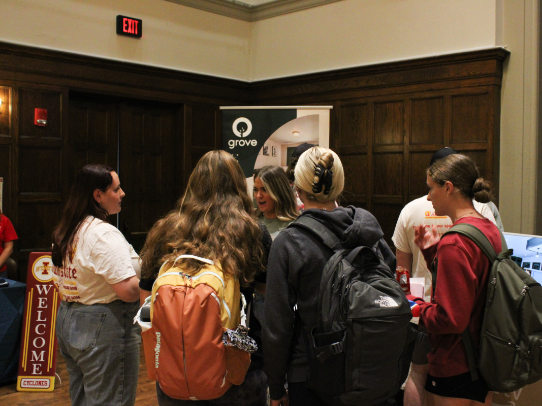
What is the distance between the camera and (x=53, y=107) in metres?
5.62

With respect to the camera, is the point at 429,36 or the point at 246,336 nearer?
the point at 246,336

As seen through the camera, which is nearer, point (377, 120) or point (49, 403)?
point (49, 403)

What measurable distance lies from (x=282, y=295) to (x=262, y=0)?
250 inches

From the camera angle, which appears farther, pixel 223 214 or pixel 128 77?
pixel 128 77

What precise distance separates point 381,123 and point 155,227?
4697 mm

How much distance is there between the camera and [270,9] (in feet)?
22.8

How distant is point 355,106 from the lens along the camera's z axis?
20.3ft

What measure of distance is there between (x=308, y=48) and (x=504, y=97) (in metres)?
2.58

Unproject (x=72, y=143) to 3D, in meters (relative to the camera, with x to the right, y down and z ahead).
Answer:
(-2.36, -0.71, 6.01)

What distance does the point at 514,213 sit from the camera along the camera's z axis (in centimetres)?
520

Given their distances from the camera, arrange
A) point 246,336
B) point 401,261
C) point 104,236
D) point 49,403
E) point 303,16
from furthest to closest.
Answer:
point 303,16, point 49,403, point 401,261, point 104,236, point 246,336

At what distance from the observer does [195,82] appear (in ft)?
21.9

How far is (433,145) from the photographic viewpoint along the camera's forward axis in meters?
5.58

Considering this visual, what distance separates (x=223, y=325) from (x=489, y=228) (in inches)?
40.6

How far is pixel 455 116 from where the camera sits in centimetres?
544

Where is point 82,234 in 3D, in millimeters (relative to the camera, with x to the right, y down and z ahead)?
(-819, 138, 2187)

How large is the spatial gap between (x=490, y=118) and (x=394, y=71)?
1.26 meters

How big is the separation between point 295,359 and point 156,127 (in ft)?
18.2

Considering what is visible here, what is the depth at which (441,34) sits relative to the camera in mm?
5513

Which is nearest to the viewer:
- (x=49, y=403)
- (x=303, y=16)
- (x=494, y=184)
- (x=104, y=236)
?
(x=104, y=236)

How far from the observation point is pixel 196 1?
6606 millimetres

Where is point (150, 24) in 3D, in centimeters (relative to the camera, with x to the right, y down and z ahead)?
(-150, -223, 627)
